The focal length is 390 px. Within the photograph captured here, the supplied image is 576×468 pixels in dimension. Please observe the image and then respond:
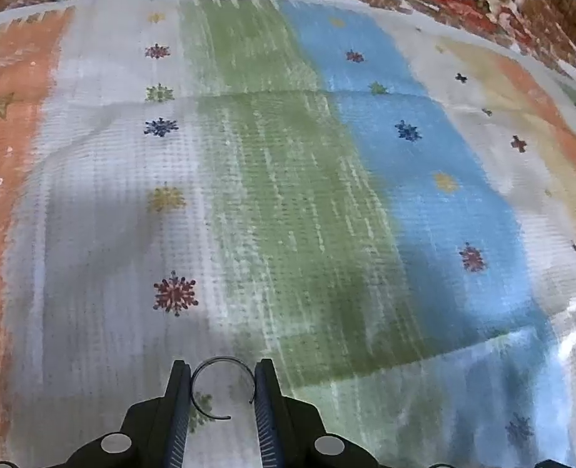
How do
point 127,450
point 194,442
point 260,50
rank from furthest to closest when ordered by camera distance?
1. point 260,50
2. point 194,442
3. point 127,450

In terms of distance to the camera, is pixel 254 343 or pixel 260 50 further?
pixel 260 50

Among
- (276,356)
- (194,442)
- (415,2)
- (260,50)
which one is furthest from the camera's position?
(415,2)

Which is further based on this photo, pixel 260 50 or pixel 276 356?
pixel 260 50

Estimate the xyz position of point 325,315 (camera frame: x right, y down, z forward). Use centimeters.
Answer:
(2.0, 4.2, 19.9)

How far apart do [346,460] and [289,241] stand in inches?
6.05

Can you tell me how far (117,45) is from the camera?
29.4 centimetres

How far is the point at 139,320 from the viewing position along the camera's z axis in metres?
0.17

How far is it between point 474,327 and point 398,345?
0.200ft

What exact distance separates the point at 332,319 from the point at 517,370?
137 millimetres

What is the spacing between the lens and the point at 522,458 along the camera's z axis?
17.8 centimetres

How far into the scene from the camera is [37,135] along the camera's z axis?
22.1 centimetres

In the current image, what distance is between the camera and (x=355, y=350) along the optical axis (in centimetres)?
19.2

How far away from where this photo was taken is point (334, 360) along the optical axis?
0.613ft

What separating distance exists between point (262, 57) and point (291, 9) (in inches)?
5.04

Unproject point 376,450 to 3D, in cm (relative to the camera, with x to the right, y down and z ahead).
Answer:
(4.8, 10.5, 16.7)

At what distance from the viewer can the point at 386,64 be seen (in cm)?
36.6

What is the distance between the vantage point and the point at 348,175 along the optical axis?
0.839ft

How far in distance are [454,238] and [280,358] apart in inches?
5.87

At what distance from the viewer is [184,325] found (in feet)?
0.58

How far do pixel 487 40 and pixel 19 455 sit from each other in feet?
2.49

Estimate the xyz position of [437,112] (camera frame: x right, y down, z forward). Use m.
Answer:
(0.145, -0.117, 0.336)
